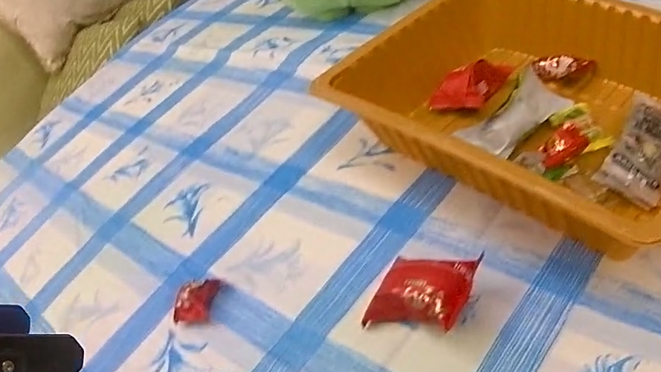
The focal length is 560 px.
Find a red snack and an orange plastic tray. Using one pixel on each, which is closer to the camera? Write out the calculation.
Red snack: at (430, 292), depth ≈ 29.4 cm
Orange plastic tray: at (501, 19), depth ≈ 46.0 cm
Depths: 29.4 < 46.0
Answer: red snack
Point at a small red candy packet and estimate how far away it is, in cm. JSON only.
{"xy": [468, 87], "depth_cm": 41.5}
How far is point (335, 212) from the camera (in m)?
0.399
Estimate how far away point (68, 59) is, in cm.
116.1
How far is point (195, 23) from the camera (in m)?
0.730
